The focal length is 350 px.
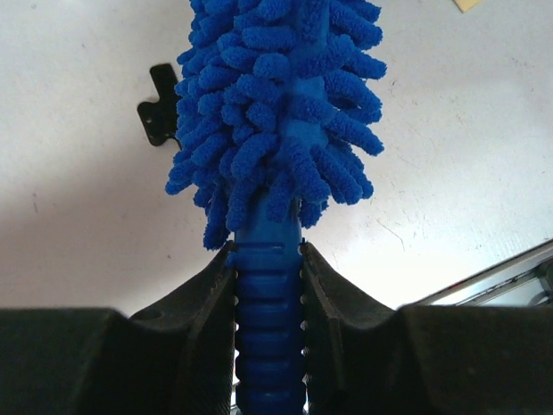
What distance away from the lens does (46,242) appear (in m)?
0.309

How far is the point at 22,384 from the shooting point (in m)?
0.030

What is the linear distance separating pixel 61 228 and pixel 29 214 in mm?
32

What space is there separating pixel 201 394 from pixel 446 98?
0.337m

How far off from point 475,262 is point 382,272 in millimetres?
84

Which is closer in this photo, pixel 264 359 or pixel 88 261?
pixel 264 359

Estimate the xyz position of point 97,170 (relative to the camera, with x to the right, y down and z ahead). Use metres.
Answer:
(-0.163, -0.034, 0.315)

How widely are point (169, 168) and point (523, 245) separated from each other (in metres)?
0.324

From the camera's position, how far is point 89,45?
324mm

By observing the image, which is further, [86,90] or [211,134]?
[86,90]

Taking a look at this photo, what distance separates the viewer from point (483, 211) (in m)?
0.314

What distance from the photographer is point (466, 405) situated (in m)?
0.031

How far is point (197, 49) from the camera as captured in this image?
0.126m

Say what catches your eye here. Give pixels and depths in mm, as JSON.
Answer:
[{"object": "duster", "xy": [277, 100], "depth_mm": 114}]

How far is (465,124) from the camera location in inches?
12.62

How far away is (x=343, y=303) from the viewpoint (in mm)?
83

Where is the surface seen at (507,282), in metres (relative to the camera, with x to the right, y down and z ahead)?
(0.205, 0.067, 0.310)
